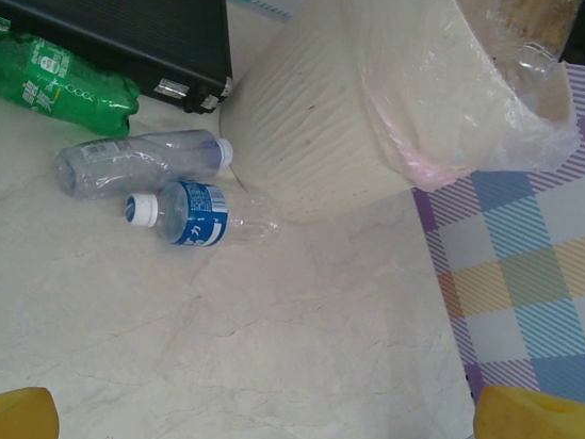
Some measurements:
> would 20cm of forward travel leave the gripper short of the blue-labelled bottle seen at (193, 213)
yes
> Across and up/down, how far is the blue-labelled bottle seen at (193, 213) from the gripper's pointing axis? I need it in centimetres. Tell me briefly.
Shift 6.3cm to the left and 6.7cm down.
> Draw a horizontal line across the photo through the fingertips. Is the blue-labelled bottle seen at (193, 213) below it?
No.
